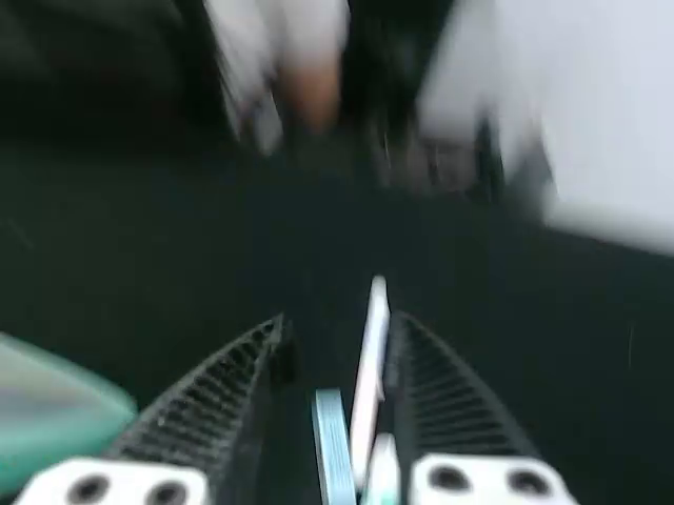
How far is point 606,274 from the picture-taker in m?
0.409

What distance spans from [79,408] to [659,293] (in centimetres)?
44.5

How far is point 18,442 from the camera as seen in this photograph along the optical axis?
0.855ft

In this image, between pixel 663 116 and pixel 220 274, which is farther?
pixel 663 116

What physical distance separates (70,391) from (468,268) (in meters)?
0.295

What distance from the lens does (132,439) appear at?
0.276 ft

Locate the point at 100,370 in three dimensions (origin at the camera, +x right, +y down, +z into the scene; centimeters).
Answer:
(-14.5, 7.8, 30.1)

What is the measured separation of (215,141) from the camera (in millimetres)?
450

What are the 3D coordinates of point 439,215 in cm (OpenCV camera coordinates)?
(9.7, -2.8, 42.6)

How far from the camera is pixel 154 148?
0.433 m

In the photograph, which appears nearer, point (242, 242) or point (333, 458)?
point (333, 458)

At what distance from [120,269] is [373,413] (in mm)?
206

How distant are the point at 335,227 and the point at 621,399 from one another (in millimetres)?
244

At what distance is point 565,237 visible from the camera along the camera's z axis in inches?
16.92

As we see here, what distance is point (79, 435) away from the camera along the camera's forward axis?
0.881 feet

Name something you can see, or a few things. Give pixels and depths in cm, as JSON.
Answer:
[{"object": "white pen", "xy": [372, 338], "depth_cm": 34.1}]

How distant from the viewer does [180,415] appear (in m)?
0.091

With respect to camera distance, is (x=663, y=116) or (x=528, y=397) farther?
(x=663, y=116)
